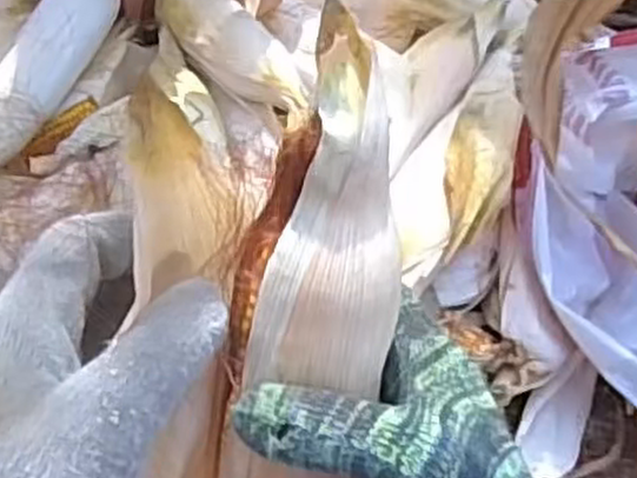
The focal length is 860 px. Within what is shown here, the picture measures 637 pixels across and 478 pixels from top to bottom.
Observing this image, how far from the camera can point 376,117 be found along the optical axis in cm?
26.1

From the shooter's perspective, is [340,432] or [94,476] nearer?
[94,476]

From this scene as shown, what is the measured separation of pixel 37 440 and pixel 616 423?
679 mm

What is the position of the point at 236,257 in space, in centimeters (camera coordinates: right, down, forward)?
(-2.8, 0.6, 29.1)

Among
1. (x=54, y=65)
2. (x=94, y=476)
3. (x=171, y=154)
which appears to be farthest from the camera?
(x=54, y=65)

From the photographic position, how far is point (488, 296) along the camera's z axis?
0.797 m

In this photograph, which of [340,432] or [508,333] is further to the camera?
[508,333]

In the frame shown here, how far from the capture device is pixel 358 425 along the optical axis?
0.273 m

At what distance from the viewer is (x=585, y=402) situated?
815 mm

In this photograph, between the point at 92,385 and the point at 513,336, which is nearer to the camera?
the point at 92,385

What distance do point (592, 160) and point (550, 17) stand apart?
0.226 m

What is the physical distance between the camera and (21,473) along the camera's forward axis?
236 mm

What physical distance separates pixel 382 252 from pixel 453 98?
0.536 metres

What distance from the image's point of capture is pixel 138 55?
31.01 inches

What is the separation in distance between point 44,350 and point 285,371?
80 mm

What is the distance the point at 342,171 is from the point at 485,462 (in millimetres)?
100

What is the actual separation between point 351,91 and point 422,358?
105 mm

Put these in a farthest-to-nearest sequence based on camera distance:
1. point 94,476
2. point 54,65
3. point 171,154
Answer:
point 54,65
point 171,154
point 94,476

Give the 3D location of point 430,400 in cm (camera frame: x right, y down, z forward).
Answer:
(3.6, 5.3, 30.1)

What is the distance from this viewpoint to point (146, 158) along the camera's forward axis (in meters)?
0.262

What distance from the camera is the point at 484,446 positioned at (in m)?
0.288

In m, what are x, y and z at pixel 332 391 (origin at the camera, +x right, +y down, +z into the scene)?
(0.004, 0.048, 0.286)

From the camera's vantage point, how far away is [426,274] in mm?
724
